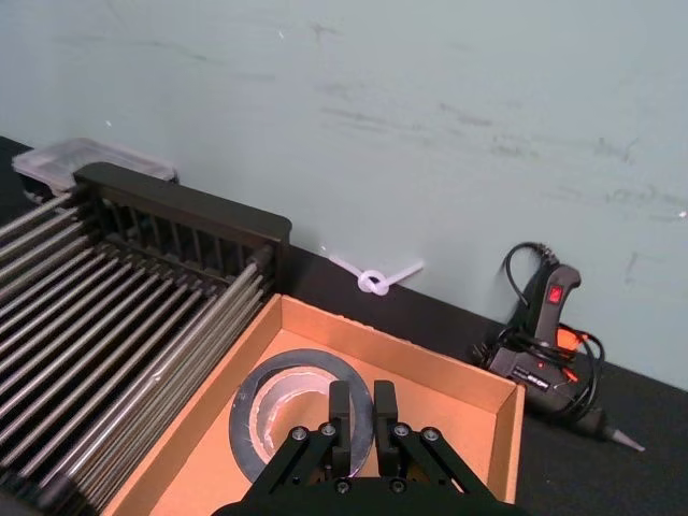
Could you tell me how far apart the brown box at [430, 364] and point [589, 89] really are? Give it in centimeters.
21.3
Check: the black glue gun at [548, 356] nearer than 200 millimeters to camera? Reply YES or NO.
NO
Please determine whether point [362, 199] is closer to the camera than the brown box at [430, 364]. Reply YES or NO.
NO
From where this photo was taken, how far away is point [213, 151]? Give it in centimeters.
43.9
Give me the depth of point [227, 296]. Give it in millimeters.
288
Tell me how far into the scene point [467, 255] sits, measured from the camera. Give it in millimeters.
370
